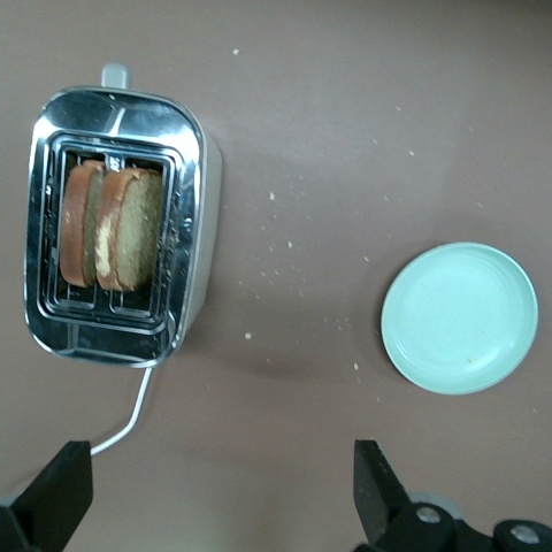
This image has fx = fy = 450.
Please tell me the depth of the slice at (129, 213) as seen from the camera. 36.9 centimetres
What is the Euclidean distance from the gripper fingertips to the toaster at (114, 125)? 30.4 centimetres
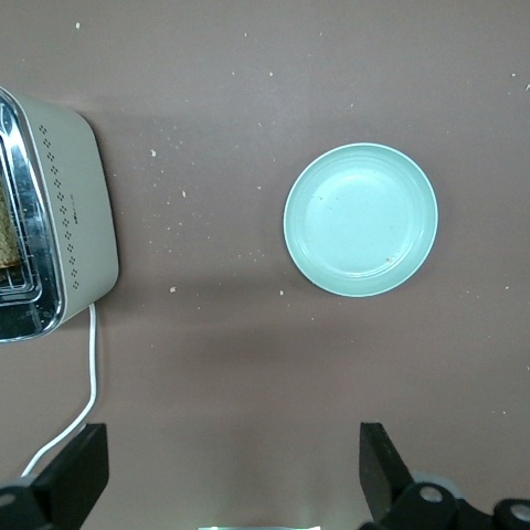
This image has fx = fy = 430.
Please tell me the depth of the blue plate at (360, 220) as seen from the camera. 56.8 centimetres
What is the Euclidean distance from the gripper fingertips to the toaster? 36.4 centimetres
